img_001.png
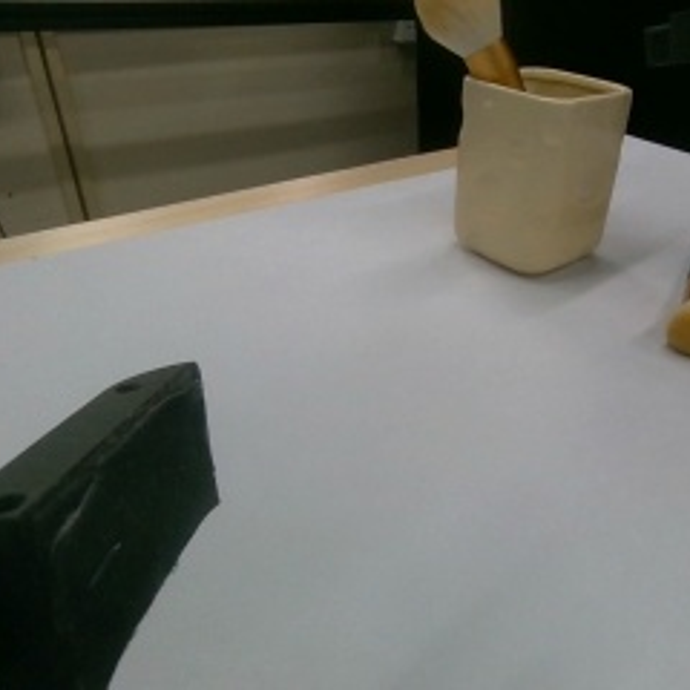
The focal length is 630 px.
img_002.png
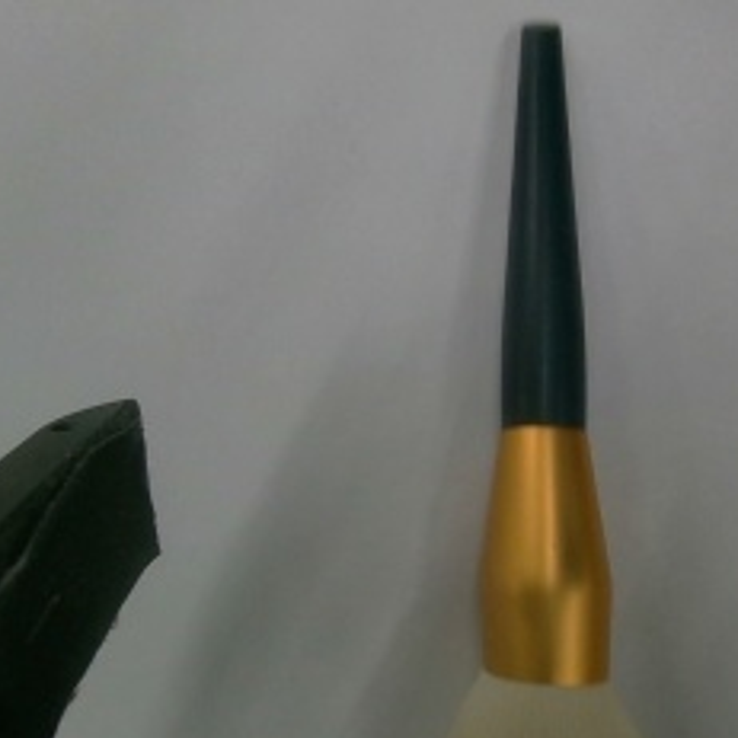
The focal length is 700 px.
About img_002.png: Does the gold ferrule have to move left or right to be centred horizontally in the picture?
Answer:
left
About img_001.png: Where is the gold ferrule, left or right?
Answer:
right
